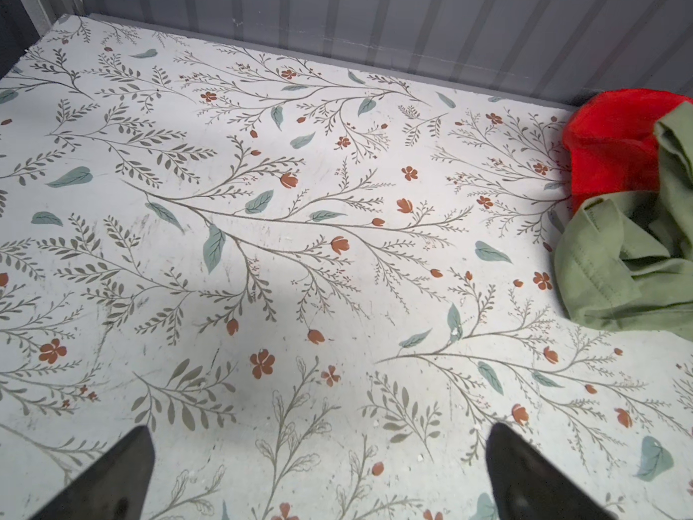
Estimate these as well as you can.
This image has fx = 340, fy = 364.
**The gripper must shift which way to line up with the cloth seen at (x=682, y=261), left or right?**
That's right.

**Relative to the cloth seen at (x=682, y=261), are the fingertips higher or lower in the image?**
The fingertips are lower in the image.

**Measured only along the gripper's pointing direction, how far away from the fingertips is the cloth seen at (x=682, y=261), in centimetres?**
Something like 15.7 centimetres.

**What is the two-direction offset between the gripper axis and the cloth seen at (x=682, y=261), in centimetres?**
To center the cloth seen at (x=682, y=261) on the tool axis, the gripper moves 27.6 centimetres right and 3.1 centimetres down.

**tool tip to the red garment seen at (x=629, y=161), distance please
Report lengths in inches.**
The red garment seen at (x=629, y=161) is 15.5 inches away.

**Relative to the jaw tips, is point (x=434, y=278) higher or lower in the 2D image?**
In the 2D image, point (x=434, y=278) appears higher than the jaw tips.

